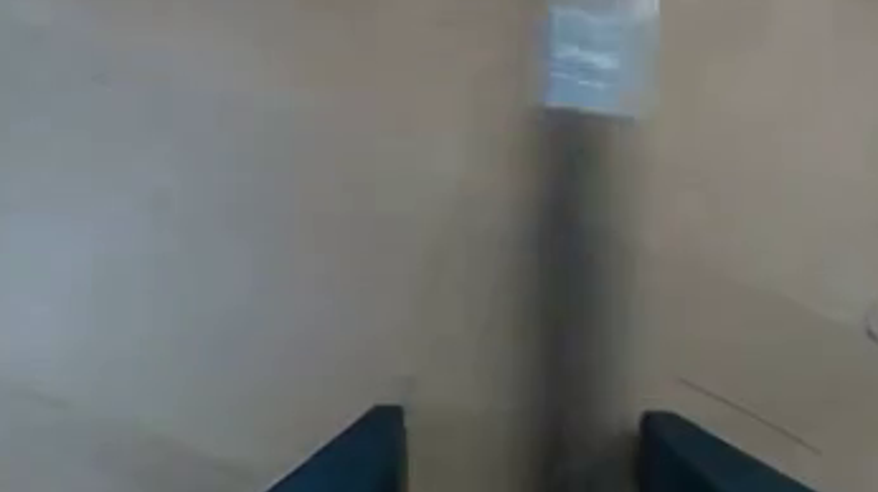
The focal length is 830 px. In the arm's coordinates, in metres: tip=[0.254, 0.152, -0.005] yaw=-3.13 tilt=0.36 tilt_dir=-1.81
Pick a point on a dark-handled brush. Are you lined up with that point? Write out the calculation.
Dark-handled brush: pixel (584, 229)
Going straight down, the gripper lands at: (538, 456)
Offset right in the image ~ 0.005 m
Offset up in the image ~ 0.029 m
Image right, in the arm's axes = (cos(yaw), sin(yaw)) = (cos(-3.13), sin(-3.13)) = (-1.000, -0.012)
Image up, in the arm's axes = (-sin(yaw), cos(yaw)) = (0.012, -1.000)
Move = offset right * image right + offset up * image up = 0.005 * (-1.000, -0.012) + 0.029 * (0.012, -1.000) = (-0.005, -0.029) m
Target = tip + move = (0.254, 0.152) + (-0.005, -0.029) = (0.249, 0.123) m
Distance to move = sqrt((-0.005)**2 + (-0.029)**2) = 0.029 m
Lined up (within 0.02 m)? 0.029 >= 0.02, so no
